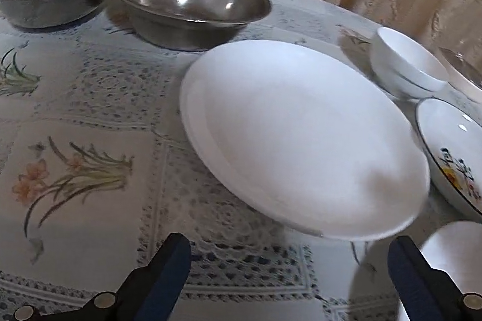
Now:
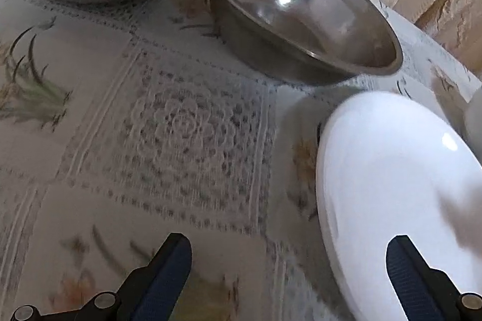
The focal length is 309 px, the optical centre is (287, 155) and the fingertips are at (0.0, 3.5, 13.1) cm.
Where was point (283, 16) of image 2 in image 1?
[185, 11]
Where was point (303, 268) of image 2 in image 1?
[183, 151]
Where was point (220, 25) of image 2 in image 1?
[133, 23]
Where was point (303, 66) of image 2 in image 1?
[187, 32]
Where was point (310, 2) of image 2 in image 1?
out of view
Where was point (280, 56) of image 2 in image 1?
[170, 29]
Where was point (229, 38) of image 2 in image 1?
[140, 30]
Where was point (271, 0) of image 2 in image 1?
[174, 2]
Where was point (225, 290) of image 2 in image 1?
[124, 163]
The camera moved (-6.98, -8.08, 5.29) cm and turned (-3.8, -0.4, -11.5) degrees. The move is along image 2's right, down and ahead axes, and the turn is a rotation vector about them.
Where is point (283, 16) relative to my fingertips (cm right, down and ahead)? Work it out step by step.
Same point in image 1: (185, 11)
Lens distortion: too large to triangulate
Estimated depth: about 23.1 cm
Right of the camera: about -0.3 cm
Down from the camera: about -11.2 cm
From the fingertips = (right, down, depth) - fingertips = (-0.3, -11.2, 23.1) - (0.0, 3.5, 13.1) = (-0.3, -14.7, 10.0) cm
Between the fingers? no
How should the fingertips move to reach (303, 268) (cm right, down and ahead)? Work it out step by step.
Same point in image 1: (183, 151)
Lens distortion: small
With the camera's turn undone = (183, 151) rotated by (3.8, 0.4, 11.5) degrees = (190, 110)
Disparity in y = 110 - 268 = -158 px
Pixels from centre = 110 - 155 = -45 px
Depth = (focal length * move down - pixels from centre * move ahead) / disparity = (309 * (-8.08) - (-45) * 5.29) / (-158) = (-2496.72 - (-238.05)) / (-158) = -2258.67 / (-158) = 14.3 cm
Right of the camera: about 0.8 cm
Down from the camera: about 5.5 cm
From the fingertips = (right, down, depth) - fingertips = (0.8, 5.5, 14.3) - (0.0, 3.5, 13.1) = (0.8, 2.0, 1.2) cm
Between the fingers? no
